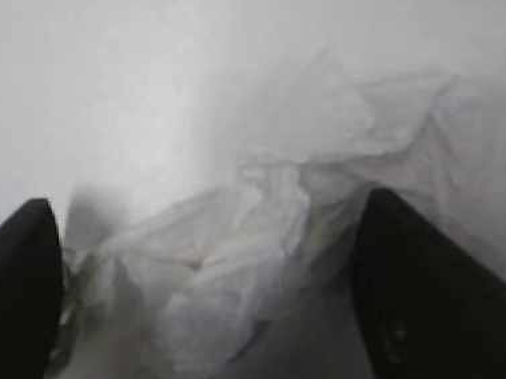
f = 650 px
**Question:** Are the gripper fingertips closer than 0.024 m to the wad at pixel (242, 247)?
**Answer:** yes

